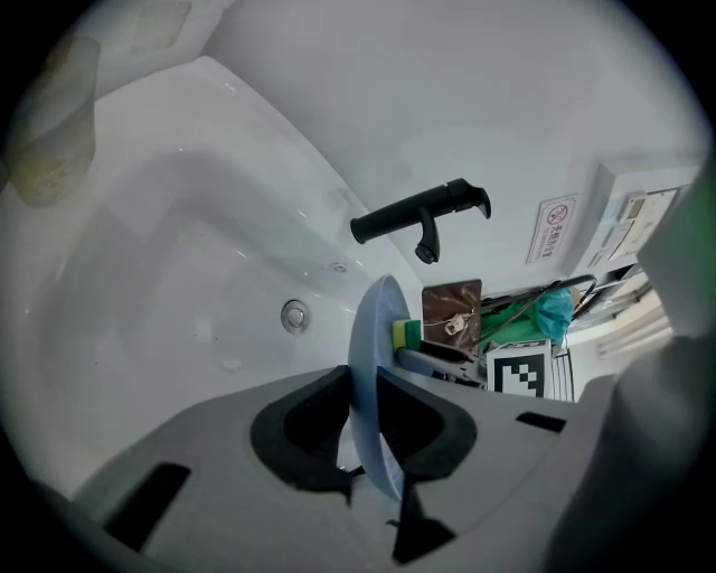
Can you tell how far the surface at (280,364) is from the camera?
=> 25.0 cm
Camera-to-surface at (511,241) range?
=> 35.6 cm
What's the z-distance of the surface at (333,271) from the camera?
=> 28.5 cm
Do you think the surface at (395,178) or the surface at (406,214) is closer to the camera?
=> The surface at (406,214)
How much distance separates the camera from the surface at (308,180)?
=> 20.1 cm
